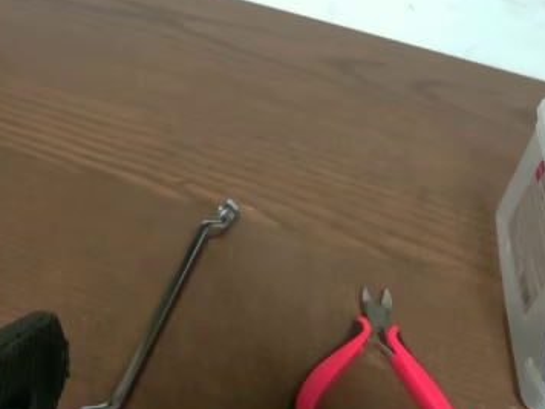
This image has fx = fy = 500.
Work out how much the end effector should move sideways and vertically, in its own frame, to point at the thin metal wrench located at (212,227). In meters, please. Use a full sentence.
In the gripper's own frame, pointing the fingers straight at the thin metal wrench located at (212,227) calls for a shift of 0.061 meters left and 0.100 meters down.

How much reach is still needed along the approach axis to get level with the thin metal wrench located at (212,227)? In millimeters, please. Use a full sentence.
The approach depth from the fingertips to the thin metal wrench located at (212,227) is about 195 millimeters.

